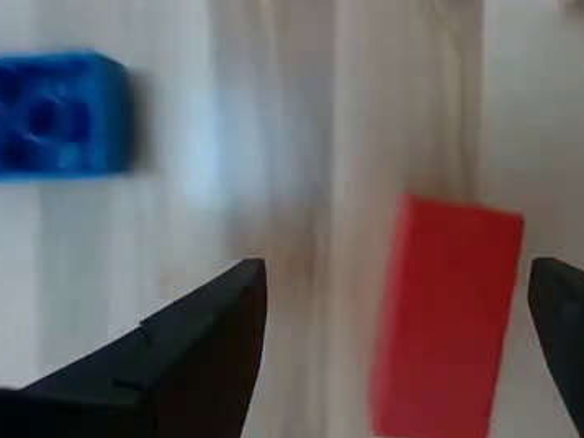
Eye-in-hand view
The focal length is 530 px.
### Fingertip proximity: the red block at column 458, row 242 or the blue brick at column 4, row 116?
the red block

